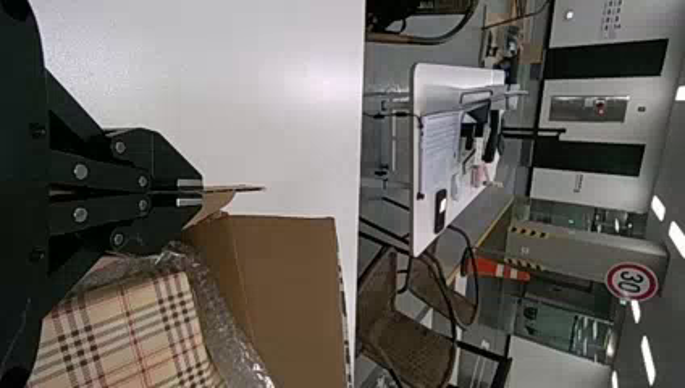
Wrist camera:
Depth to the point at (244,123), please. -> About 36.7cm.
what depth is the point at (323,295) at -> About 23.8cm.
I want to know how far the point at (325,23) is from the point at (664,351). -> About 763.8cm.
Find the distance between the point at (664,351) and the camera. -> About 546.0cm.
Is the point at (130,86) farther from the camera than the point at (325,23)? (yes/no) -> No.
